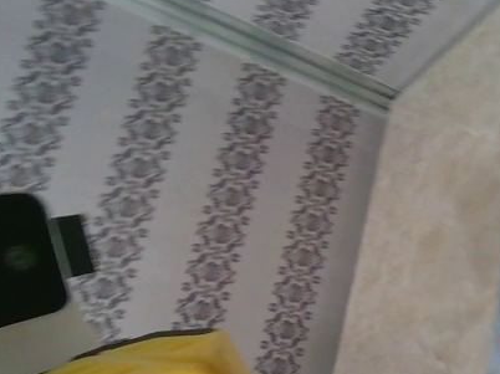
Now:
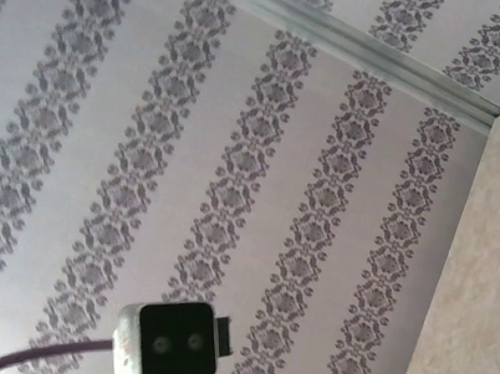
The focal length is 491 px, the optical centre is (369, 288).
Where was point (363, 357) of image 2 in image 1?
[291, 354]
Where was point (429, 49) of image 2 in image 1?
[316, 36]
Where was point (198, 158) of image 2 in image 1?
[84, 169]
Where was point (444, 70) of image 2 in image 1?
[335, 56]
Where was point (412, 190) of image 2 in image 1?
[318, 181]
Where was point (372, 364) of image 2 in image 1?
[301, 360]
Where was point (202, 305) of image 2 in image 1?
moved
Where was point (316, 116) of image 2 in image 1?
[209, 113]
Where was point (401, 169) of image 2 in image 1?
[304, 160]
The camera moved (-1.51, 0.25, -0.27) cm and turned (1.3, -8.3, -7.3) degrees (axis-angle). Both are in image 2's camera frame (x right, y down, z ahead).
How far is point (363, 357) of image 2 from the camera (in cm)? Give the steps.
In image 1: (291, 354)
Lens distortion: small
Corrected for the turn = (291, 354) rotated by (-1.3, 8.3, 7.3) degrees = (354, 359)
Disparity in x = 354 - 363 = -9 px, too small to triangulate
Depth ≈ 78.7 cm
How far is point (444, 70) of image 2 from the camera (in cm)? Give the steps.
In image 1: (335, 56)
Lens distortion: small
Corrected for the turn = (335, 56) rotated by (-1.3, 8.3, 7.3) degrees = (435, 71)
Disparity in x = 435 - 444 = -9 px, too small to triangulate
Depth ≈ 78.6 cm
